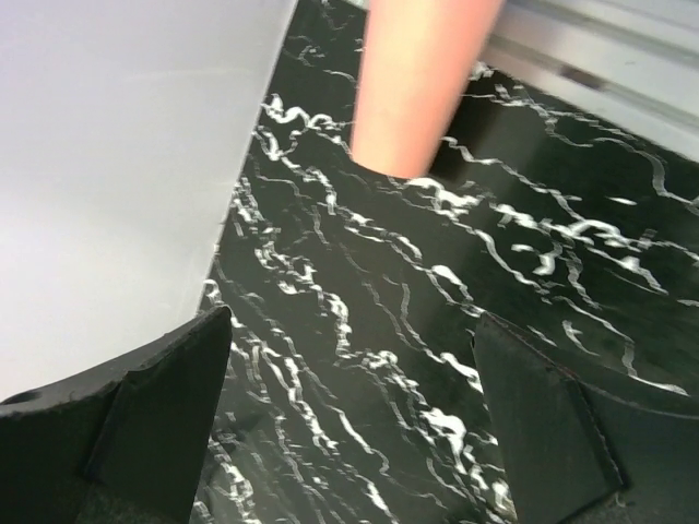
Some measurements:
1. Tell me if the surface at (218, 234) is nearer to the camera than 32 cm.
No
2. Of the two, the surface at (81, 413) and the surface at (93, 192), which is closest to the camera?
The surface at (81, 413)
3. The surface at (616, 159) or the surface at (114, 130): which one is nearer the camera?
The surface at (616, 159)
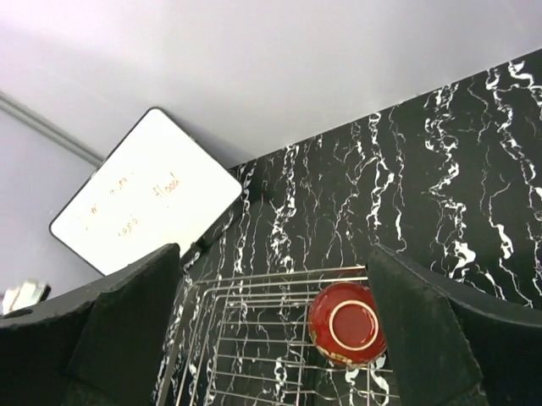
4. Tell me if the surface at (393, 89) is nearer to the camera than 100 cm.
Yes
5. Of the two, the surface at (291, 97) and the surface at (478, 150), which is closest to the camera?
The surface at (478, 150)
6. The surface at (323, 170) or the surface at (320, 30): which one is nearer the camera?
The surface at (320, 30)
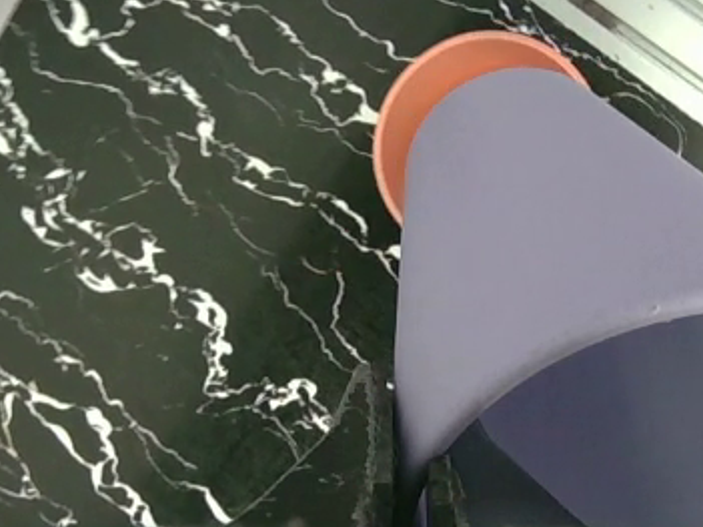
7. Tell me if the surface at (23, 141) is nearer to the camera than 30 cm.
No
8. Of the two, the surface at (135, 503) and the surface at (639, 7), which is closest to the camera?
The surface at (639, 7)
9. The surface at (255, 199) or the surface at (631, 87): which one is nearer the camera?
The surface at (631, 87)
